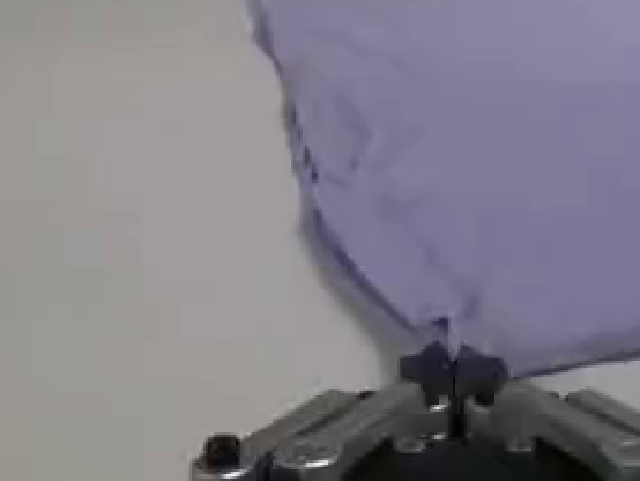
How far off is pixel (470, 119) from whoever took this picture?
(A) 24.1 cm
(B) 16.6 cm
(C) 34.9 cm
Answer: (C)
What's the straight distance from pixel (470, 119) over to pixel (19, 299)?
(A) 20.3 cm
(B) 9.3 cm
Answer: (A)
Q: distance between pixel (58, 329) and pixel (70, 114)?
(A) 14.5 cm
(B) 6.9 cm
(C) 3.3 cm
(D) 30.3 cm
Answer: (A)
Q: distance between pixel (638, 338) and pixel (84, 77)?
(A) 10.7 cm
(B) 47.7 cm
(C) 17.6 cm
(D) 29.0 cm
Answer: (D)
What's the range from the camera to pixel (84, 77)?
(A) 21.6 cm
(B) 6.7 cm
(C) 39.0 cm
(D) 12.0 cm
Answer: (C)
